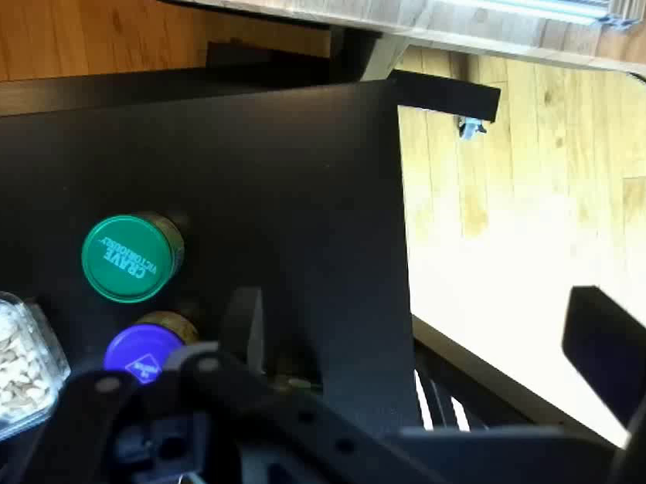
<question>Which sits further from the lens, point <96, 71> or point <645, 475>? Answer in a sentence.</question>
<answer>It would be point <96, 71>.</answer>
<question>Where along the depth axis is point <549, 352>, counting from the camera? Answer in a sentence.</question>
<answer>It's 136.7 cm away.</answer>
<question>What's the distance to point <558, 198> from the camera position? Tell me briefly.</question>
<answer>131.3 cm.</answer>
<question>From this vantage point, how far off is point <324, 147>? Tell me briefly.</question>
<answer>59.2 cm or so.</answer>
